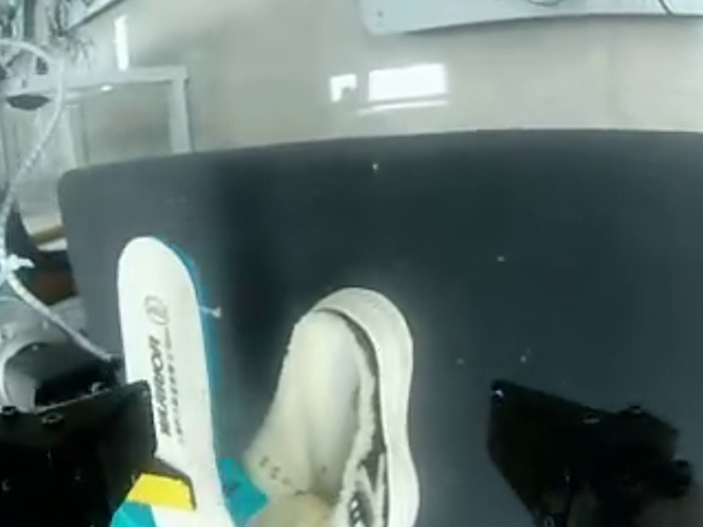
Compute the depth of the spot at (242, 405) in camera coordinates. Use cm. 46.9 centimeters.
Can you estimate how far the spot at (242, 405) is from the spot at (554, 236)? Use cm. 36.0 centimeters.
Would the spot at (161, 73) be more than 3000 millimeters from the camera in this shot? No.
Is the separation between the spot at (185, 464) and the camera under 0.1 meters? No.
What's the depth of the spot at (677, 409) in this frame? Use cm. 22.2 centimeters.
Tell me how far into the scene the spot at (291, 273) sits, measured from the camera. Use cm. 36.9 centimeters.
